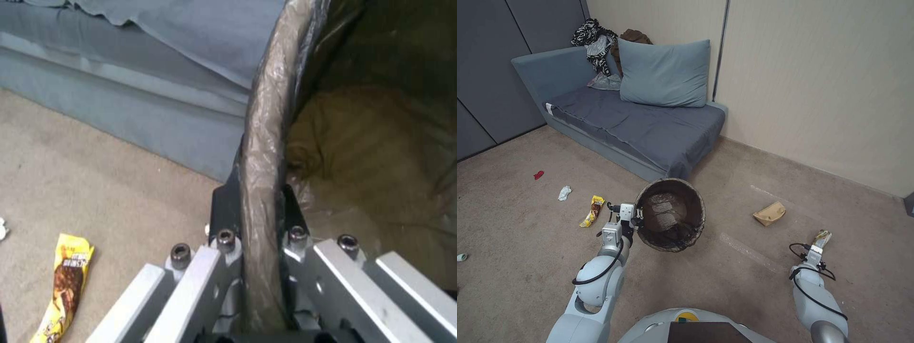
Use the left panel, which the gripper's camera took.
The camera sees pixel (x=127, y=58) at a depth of 521 mm.
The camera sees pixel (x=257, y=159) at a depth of 105 mm.
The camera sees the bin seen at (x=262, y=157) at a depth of 105 mm.
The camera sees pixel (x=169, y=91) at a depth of 512 mm.
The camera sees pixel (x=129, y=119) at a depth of 675 mm.
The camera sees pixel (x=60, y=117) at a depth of 856 mm.
